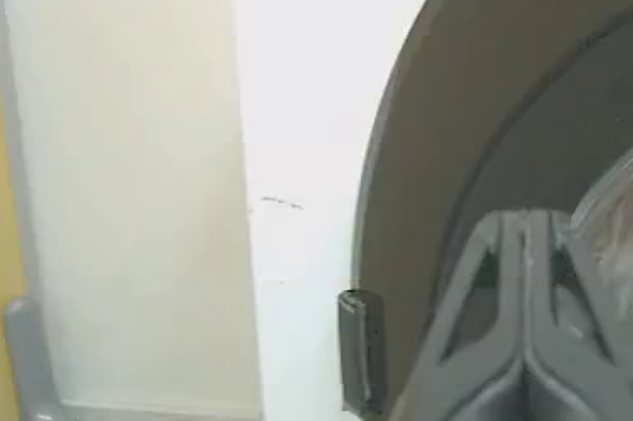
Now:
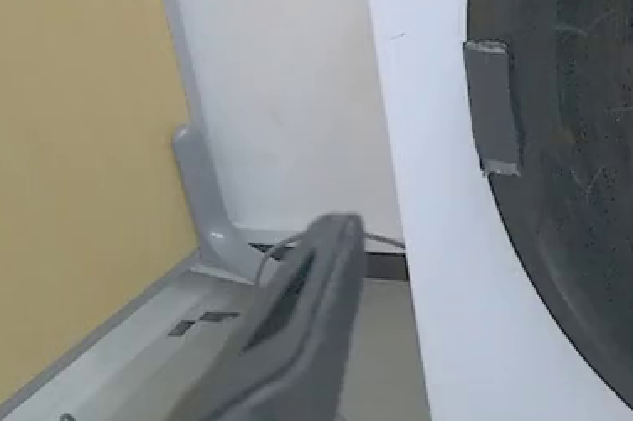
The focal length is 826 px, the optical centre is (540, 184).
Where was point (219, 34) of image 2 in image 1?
[66, 205]
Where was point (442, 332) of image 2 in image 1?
out of view
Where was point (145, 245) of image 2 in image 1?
out of view
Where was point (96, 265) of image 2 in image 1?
out of view
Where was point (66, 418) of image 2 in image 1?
out of view
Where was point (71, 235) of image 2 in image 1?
out of view
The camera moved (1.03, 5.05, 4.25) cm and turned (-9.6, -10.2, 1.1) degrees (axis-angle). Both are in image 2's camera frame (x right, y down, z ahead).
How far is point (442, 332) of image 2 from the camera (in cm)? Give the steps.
Same point in image 1: out of view, so can't triangulate
Depth by eye ≈ 47.1 cm
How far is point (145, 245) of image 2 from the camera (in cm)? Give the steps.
Same point in image 1: out of view, so can't triangulate
Depth by eye ≈ 102.6 cm
